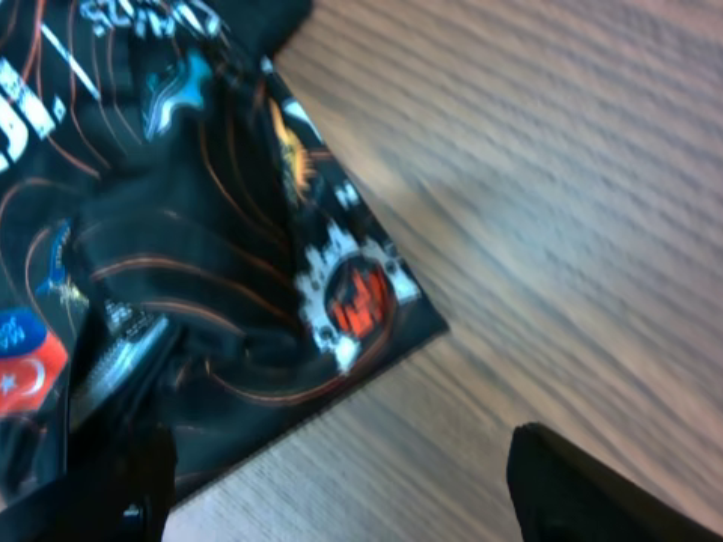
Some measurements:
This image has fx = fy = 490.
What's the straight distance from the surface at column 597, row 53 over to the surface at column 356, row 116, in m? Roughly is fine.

~0.08 metres.

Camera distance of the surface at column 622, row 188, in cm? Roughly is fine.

~17 centimetres.

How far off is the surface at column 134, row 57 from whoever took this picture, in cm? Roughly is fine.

~17 centimetres.

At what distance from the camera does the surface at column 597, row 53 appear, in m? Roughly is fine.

~0.17 metres.

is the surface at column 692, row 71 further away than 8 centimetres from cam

Yep.

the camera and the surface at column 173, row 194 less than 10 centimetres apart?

Nope.

